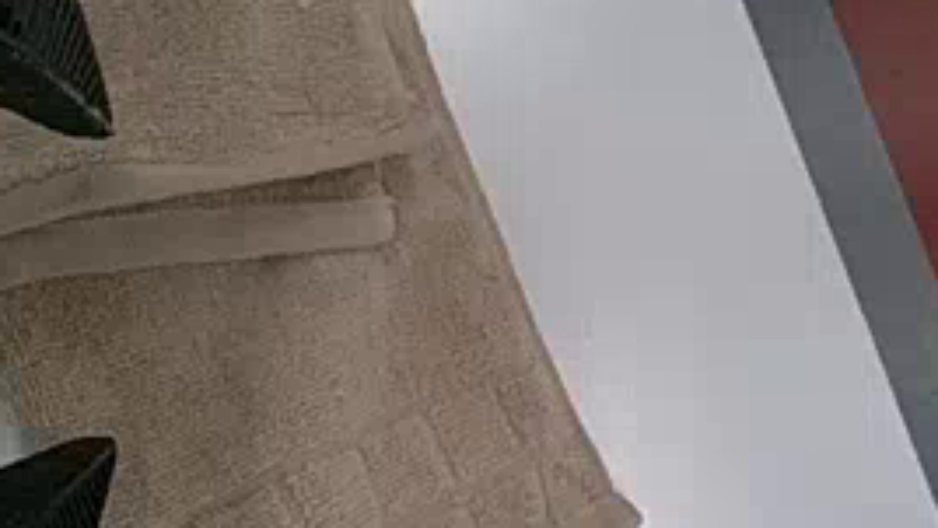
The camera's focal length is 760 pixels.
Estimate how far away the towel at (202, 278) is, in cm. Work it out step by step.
Actual size ≈ 17.2 cm
Edge pixels: (0, 387), (460, 142)
Size in the image = √((460 − 0)² + (387 − 142)²) = 521 px
Distance from the camera = focal length × actual size / size in the image = 760 × 17.2 / 521 = 25.1 cm
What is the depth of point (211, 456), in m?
0.221
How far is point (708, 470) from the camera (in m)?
0.298
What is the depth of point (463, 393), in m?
0.264
